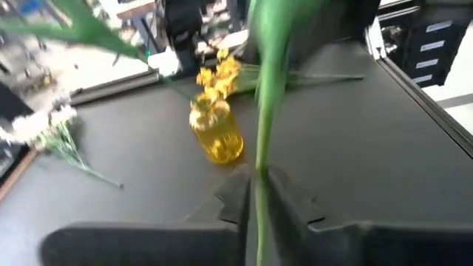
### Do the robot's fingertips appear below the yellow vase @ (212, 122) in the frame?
yep

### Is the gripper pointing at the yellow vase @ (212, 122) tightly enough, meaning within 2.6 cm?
nope

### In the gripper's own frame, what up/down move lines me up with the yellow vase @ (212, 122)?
down by 3.5 cm

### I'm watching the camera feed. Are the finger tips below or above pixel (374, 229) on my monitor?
above

